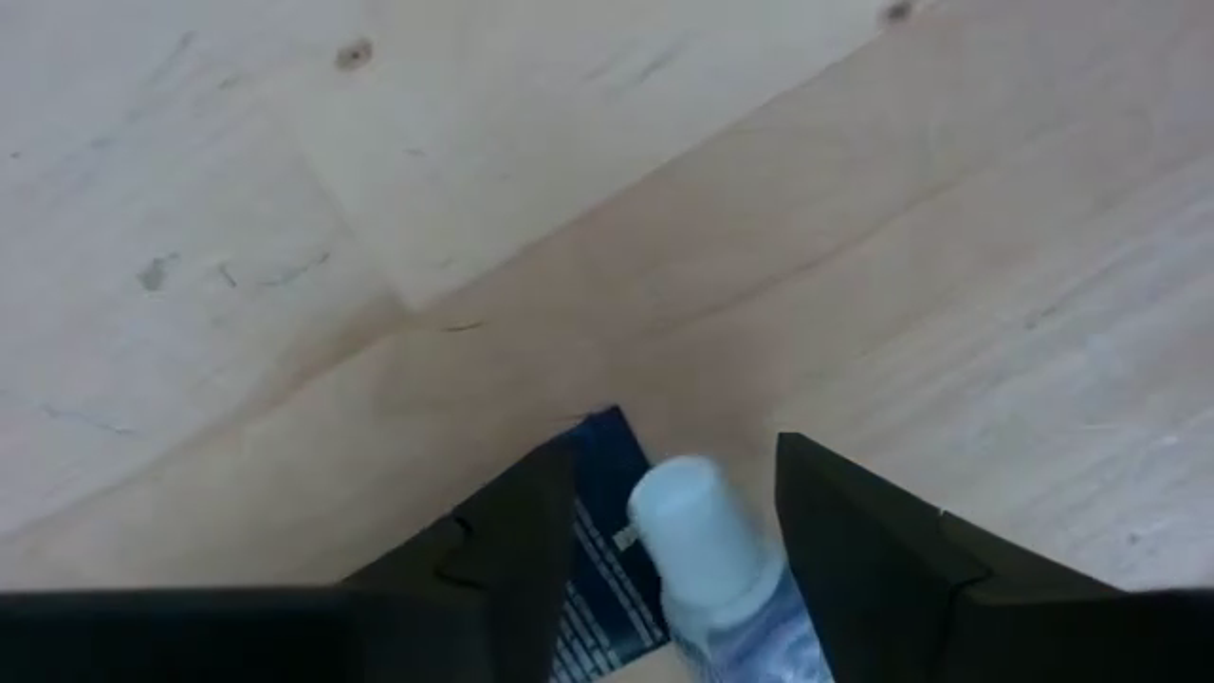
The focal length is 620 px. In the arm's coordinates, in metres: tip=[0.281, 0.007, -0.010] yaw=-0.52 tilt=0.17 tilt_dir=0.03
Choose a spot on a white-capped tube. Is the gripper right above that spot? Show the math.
White-capped tube: pixel (693, 551)
Where the gripper would land: (668, 454)
Offset right in the image ≈ 0.001 m
Offset up in the image ≈ -0.011 m
Image right, in the arm's axes = (cos(yaw), sin(yaw)) = (cos(-0.52), sin(-0.52)) = (0.868, -0.497)
Image up, in the arm's axes = (-sin(yaw), cos(yaw)) = (0.497, 0.868)
Move = offset right × image right + offset up × image up = 0.001 × (0.868, -0.497) + (-0.011) × (0.497, 0.868) = (-0.005, -0.010) m
Target = tip + move = (0.281, 0.007) + (-0.005, -0.010) = (0.276, -0.003) m
Length of the move = √((-0.005)² + (-0.010)²) = 0.011 m
Lined up (within 0.02 m)? 0.011 < 0.02, so yes
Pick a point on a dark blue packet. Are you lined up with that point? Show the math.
Dark blue packet: pixel (598, 541)
Where the gripper would land: (668, 454)
Offset right in the image ≈ -0.014 m
Offset up in the image ≈ -0.012 m
Image right, in the arm's axes = (cos(yaw), sin(yaw)) = (cos(-0.52), sin(-0.52)) = (0.868, -0.497)
Image up, in the arm's axes = (-sin(yaw), cos(yaw)) = (0.497, 0.868)
Move = offset right × image right + offset up × image up = -0.014 × (0.868, -0.497) + (-0.012) × (0.497, 0.868) = (-0.018, -0.003) m
Target = tip + move = (0.281, 0.007) + (-0.018, -0.003) = (0.263, 0.004) m
Length of the move = √((-0.018)² + (-0.003)²) = 0.018 m
Lined up (within 0.02 m)? 0.018 < 0.02, so yes
